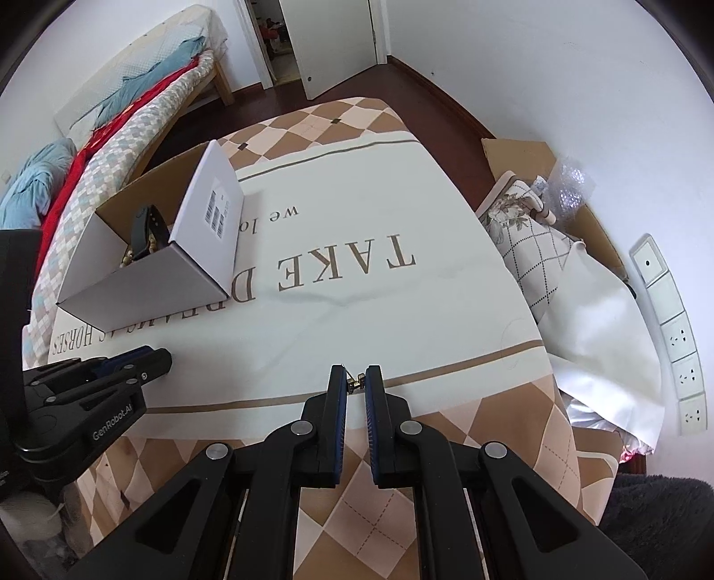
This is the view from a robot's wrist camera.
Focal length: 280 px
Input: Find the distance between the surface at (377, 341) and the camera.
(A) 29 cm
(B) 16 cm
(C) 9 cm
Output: (B) 16 cm
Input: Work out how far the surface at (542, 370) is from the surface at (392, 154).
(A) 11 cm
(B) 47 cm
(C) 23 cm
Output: (C) 23 cm
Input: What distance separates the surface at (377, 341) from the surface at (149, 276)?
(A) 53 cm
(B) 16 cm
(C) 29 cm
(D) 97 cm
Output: (B) 16 cm
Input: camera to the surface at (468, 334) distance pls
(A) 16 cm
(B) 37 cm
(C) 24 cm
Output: (A) 16 cm
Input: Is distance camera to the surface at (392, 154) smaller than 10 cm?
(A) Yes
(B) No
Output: (B) No
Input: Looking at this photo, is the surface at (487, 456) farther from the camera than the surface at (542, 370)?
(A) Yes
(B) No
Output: (B) No
